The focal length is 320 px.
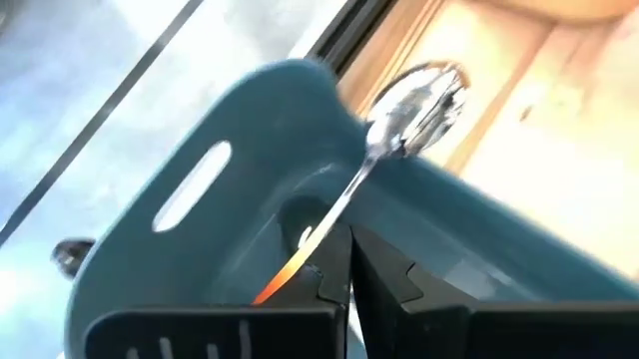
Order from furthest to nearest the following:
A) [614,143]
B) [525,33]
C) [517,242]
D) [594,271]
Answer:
[525,33], [614,143], [517,242], [594,271]

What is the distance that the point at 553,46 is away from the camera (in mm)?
186

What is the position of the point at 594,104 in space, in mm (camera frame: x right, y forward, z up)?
(146, 171, 42)

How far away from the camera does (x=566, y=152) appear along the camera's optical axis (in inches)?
6.58

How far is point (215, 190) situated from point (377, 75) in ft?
0.405

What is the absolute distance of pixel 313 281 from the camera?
0.065 m

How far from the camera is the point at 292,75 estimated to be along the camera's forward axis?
134 mm

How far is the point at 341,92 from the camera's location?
20.7 centimetres

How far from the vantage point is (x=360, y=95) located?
20.3 cm

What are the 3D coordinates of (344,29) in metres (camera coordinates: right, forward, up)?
(0.015, 0.202, 0.096)

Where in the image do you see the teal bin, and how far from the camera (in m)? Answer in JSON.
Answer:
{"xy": [230, 229], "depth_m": 0.176}

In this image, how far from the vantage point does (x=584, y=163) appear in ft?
0.538

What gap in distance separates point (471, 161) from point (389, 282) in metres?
0.134

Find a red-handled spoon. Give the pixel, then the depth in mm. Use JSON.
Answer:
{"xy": [348, 189], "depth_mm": 153}

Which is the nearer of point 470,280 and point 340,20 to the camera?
point 470,280

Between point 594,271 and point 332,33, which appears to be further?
point 332,33

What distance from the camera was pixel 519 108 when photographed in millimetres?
179

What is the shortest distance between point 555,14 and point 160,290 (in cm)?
26.7

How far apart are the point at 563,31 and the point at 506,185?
102 mm
